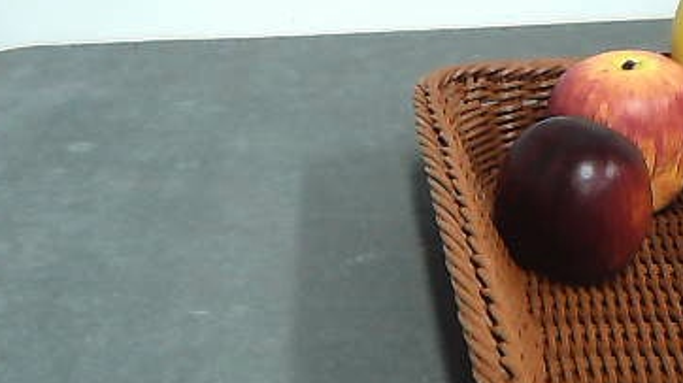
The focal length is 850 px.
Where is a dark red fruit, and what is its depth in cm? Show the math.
Position in the image: (572, 197)
Edge pixels: (573, 117), (573, 282)
Size in the image = 282 - 117 = 165 px
Actual size ≈ 6.6 cm
Depth = focal length × actual size / size in the image = 850 × 6.6 / 165 = 34.0 cm
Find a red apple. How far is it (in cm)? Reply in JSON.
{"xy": [644, 93], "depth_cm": 36.5}
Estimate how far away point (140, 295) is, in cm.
38.1
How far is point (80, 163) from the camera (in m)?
0.50
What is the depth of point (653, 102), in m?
0.36
